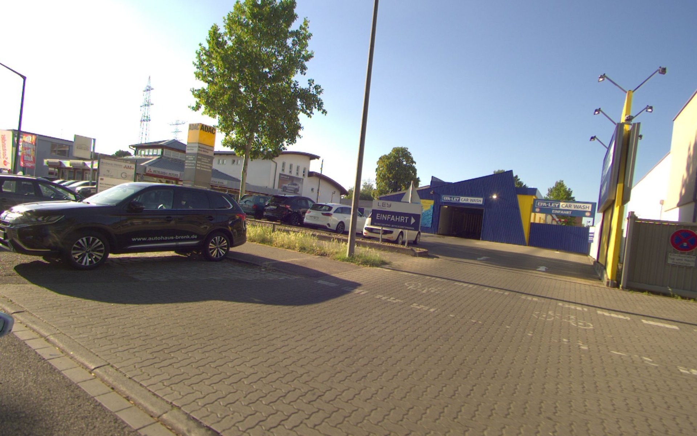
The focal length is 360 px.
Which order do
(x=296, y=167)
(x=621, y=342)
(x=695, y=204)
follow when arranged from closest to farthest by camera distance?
(x=621, y=342) → (x=695, y=204) → (x=296, y=167)

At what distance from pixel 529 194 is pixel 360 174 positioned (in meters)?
20.8

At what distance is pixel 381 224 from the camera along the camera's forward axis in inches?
561

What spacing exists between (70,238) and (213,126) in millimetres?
18268

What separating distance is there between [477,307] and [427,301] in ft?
2.87

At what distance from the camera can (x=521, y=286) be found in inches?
356

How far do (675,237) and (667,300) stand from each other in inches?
74.8

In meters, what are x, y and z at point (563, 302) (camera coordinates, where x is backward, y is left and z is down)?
(-7.53, -4.48, 1.52)

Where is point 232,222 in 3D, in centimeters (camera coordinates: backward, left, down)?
(-886, 291, -13)

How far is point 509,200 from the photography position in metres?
27.0

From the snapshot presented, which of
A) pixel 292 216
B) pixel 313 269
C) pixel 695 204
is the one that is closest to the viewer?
pixel 313 269

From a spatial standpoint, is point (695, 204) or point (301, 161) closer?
point (695, 204)

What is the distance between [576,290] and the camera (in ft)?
30.4

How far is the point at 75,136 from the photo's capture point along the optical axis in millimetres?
28992

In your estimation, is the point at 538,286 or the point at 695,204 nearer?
the point at 538,286

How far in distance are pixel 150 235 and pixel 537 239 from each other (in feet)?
85.0

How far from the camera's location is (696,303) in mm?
8971

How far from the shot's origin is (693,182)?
1404cm

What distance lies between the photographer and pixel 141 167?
32.4 m

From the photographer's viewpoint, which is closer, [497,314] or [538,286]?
[497,314]

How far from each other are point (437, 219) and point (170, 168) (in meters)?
28.6

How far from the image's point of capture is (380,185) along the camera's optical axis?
71.7 m

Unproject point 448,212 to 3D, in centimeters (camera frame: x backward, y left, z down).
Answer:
(-3428, -942, -143)
